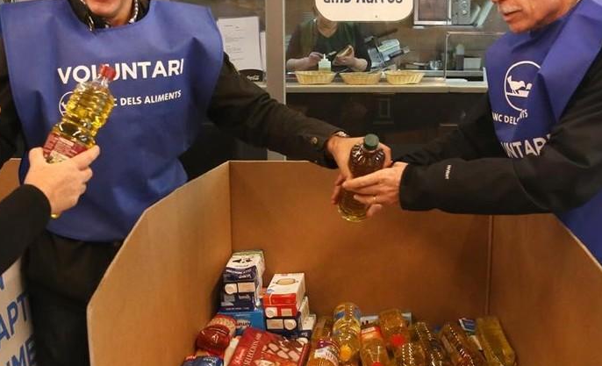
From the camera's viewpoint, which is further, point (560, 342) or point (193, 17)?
point (193, 17)

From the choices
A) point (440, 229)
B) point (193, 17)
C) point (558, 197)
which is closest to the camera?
point (558, 197)

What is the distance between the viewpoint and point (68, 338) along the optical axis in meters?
1.79

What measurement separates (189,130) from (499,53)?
30.7 inches

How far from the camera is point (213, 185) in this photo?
2.21 m

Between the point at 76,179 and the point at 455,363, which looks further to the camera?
the point at 455,363

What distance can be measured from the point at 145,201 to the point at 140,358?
0.43 m

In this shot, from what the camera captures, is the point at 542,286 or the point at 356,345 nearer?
the point at 542,286

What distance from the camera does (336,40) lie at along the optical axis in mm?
3157

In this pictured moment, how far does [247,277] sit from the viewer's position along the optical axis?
2248mm

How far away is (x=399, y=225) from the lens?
2368 mm

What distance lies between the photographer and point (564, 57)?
66.1 inches

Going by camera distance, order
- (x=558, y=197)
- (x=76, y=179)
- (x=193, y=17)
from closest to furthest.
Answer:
(x=76, y=179) → (x=558, y=197) → (x=193, y=17)

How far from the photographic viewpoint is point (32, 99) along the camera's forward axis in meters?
1.76

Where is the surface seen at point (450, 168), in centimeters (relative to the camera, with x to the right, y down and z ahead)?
(32, -3, 174)

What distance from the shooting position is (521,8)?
5.94 ft

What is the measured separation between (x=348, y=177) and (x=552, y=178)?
52cm

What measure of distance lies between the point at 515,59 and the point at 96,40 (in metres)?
0.96

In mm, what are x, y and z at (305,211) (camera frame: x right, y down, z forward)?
(13, 85, 2397)

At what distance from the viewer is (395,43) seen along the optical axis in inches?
130

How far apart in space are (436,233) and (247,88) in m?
0.73

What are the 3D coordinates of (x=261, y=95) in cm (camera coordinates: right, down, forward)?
(-11, -23, 207)

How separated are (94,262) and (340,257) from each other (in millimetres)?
854
